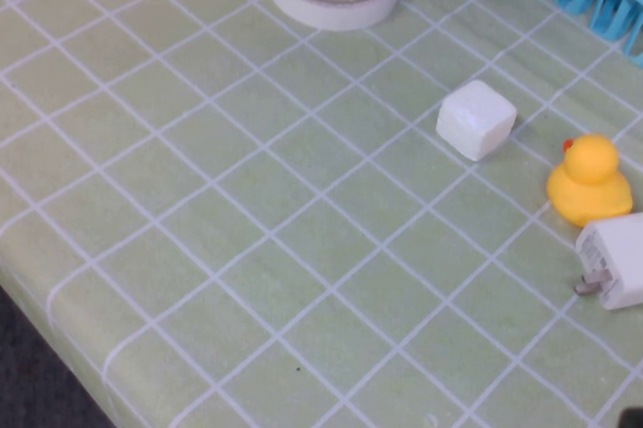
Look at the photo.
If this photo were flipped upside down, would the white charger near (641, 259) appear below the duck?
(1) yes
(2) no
2
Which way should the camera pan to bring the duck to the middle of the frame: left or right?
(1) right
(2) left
1
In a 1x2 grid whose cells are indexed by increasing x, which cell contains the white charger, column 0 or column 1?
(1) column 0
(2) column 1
2
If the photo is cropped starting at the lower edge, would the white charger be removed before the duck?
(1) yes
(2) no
1
